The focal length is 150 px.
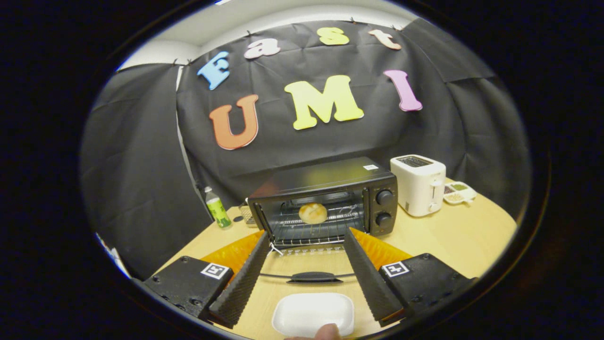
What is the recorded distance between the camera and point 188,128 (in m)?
0.671

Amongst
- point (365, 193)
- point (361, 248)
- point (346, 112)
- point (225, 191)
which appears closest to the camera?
point (361, 248)

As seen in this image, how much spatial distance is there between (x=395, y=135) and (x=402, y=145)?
0.228 ft

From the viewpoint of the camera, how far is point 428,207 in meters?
0.309

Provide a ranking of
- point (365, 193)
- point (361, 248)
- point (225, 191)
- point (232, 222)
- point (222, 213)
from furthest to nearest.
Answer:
point (225, 191) > point (232, 222) > point (222, 213) > point (365, 193) > point (361, 248)

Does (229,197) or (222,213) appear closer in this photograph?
(222,213)

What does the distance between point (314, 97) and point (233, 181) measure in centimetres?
64.5

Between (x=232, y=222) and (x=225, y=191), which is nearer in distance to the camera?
(x=232, y=222)

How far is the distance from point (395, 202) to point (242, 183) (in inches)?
27.69

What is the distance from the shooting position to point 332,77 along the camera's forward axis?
623 mm

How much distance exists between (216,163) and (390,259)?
0.875m

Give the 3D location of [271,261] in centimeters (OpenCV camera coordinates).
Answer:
(-8.6, 25.1, 30.1)

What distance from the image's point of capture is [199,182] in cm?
77.2

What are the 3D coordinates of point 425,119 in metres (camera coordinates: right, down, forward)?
(0.654, -0.333, 0.585)

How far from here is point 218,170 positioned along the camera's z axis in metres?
0.743

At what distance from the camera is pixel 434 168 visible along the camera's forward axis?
0.298 m

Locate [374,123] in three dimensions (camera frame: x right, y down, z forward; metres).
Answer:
(0.323, -0.265, 0.629)

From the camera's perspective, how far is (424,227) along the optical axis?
285mm

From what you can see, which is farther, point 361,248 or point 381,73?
point 381,73

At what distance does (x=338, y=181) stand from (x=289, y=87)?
643 mm

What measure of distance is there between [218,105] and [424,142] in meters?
1.181

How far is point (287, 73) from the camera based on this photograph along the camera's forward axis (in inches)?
25.35

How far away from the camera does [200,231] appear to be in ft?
2.223
